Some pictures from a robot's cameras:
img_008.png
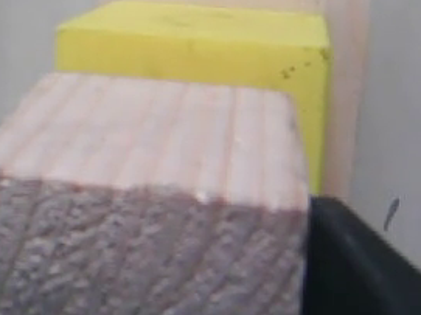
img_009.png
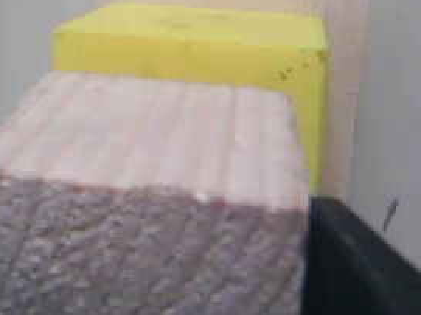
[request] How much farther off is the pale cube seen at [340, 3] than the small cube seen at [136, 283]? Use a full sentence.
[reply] The front-to-back separation from the small cube seen at [136, 283] back to the pale cube seen at [340, 3] is 11.3 cm.
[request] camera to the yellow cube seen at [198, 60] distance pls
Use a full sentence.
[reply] As far as I can tell, the yellow cube seen at [198, 60] is 16.2 cm from the camera.
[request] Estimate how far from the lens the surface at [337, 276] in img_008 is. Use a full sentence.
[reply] Along the camera's viewing axis, the surface at [337, 276] in img_008 is 10.2 cm out.
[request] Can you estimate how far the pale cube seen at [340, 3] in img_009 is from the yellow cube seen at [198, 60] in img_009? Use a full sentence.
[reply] The distance of the yellow cube seen at [198, 60] in img_009 from the pale cube seen at [340, 3] in img_009 is about 6.8 cm.
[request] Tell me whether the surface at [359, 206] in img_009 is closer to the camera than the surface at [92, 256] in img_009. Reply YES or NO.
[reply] NO
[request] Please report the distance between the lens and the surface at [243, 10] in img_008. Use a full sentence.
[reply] Along the camera's viewing axis, the surface at [243, 10] in img_008 is 21.6 cm out.
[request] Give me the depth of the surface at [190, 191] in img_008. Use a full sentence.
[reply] The estimated depth of the surface at [190, 191] in img_008 from the camera is 9.7 cm.
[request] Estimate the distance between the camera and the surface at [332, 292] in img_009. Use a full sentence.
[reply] From the lens, the surface at [332, 292] in img_009 is about 10.3 cm away.
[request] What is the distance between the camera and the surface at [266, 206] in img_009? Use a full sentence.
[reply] The surface at [266, 206] in img_009 has a depth from the camera of 9.7 cm.
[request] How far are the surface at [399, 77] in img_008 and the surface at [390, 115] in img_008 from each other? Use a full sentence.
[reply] The distance of the surface at [399, 77] in img_008 from the surface at [390, 115] in img_008 is about 1.5 cm.
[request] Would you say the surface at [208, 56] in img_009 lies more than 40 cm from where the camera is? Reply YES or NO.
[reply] NO
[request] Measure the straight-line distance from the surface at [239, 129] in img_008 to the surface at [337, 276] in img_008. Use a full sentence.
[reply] The vector from the surface at [239, 129] in img_008 to the surface at [337, 276] in img_008 has a length of 2.9 cm.
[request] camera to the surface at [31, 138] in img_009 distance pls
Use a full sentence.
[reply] The surface at [31, 138] in img_009 appears at a camera distance of 11.1 cm.
